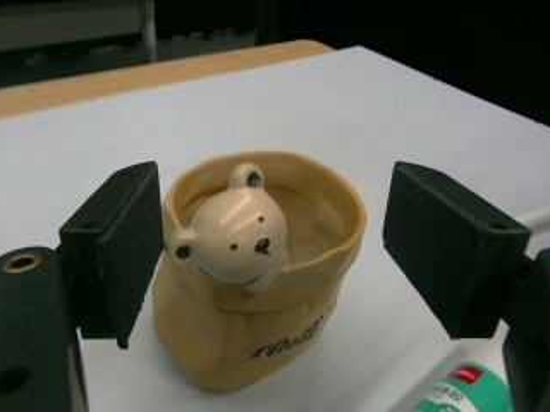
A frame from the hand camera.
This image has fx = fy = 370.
Input: need distance the spot at pixel x=274, y=309 to the spot at pixel x=246, y=93
Give it in inches.
Output: 12.0
Input: How much distance separates the camera from the spot at pixel x=501, y=387 (inches)?
Output: 6.3
Input: Figure out the depth difference between the spot at pixel x=377, y=43 and the closer spot at pixel x=246, y=93
Give it in inches.
Output: 23.9
Input: does the spot at pixel x=88, y=52 sit closer to the lens than the spot at pixel x=241, y=60 does
Output: no
Input: If I'm looking through this camera, how far away is the spot at pixel x=366, y=294 (inches)?
Output: 8.6
Input: Could you tell me how far apart the spot at pixel x=377, y=43 and the spot at pixel x=241, y=60 really are (inches)?
Output: 24.9
Input: the depth at the spot at pixel x=274, y=309 (inches)?
Output: 5.1
Input: what's the real distance the spot at pixel x=88, y=52 to the spot at pixel x=501, y=387
Give it in inches.
Output: 86.6
